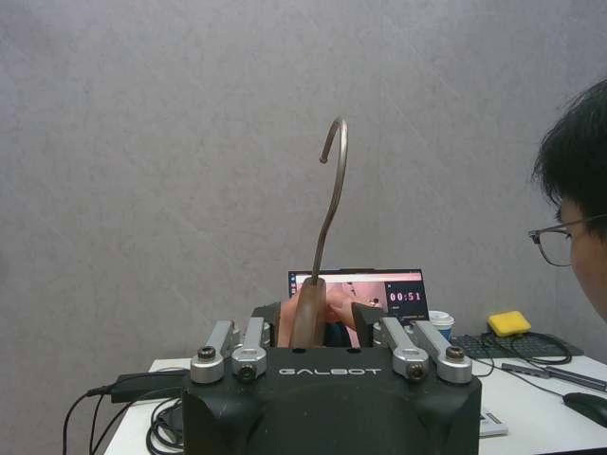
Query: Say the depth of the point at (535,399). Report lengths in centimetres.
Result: around 78.2 cm
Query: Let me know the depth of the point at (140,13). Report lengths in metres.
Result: around 0.940 m
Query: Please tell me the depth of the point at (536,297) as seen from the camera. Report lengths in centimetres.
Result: around 117.2 cm
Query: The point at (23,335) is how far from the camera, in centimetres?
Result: around 92.8 cm
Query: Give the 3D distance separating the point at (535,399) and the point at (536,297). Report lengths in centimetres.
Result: around 48.6 cm
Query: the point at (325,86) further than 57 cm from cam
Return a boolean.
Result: true
